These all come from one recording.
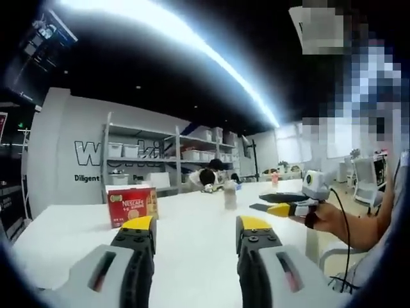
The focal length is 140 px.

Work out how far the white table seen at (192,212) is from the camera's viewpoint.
Estimated at 74.2 cm.
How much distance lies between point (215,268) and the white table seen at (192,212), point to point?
My estimate is 52.3 cm.
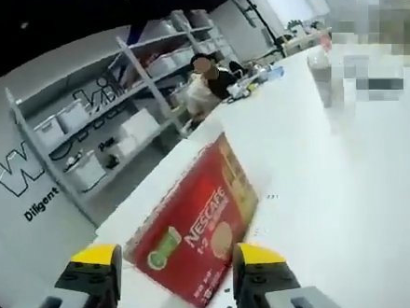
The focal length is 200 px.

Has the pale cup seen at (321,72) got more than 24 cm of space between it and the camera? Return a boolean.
True
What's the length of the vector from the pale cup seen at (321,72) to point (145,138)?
Roughly 199.7 cm in a straight line.
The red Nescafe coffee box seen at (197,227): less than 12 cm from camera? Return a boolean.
False
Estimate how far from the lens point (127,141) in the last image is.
Approximately 200.8 cm.
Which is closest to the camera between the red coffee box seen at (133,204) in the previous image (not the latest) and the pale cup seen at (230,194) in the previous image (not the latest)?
The red coffee box is in front.
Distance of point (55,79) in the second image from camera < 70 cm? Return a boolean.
False
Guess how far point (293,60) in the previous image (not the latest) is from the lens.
I'd estimate 151.0 cm.
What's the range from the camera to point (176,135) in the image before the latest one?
Point (176,135) in the image before the latest one sits about 285.1 cm away.
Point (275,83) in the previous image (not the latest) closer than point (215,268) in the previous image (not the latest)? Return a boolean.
False
